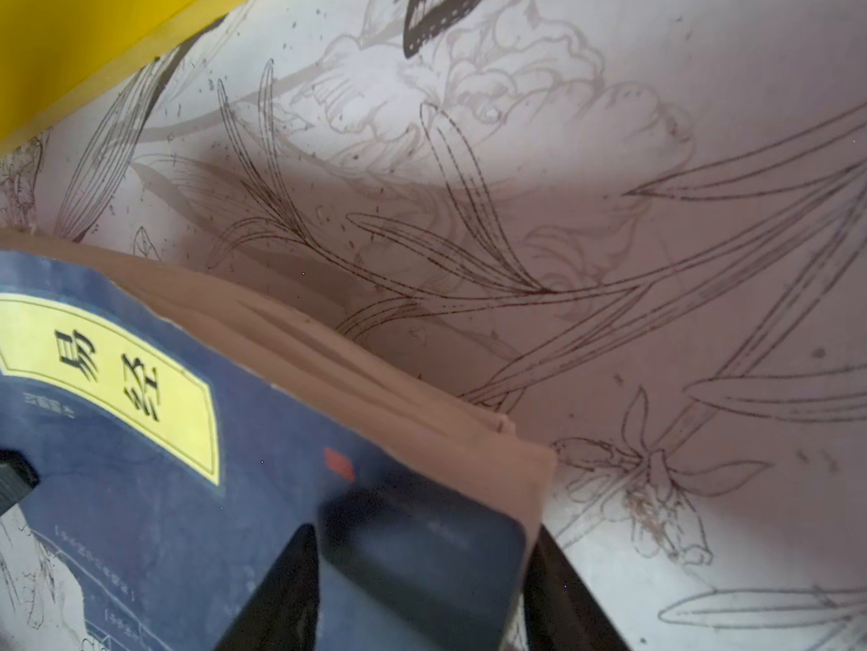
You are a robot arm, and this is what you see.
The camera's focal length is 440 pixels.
Question: Which of the yellow label at column 51, row 342 or the book at column 203, row 424 would come nearer the other if slid rightward in the camera's view?
Answer: the yellow label

Question: Someone named the side of the yellow label at column 51, row 342 that the book at column 203, row 424 is on and got it wrong. Which side did they name, right or left?
Answer: left

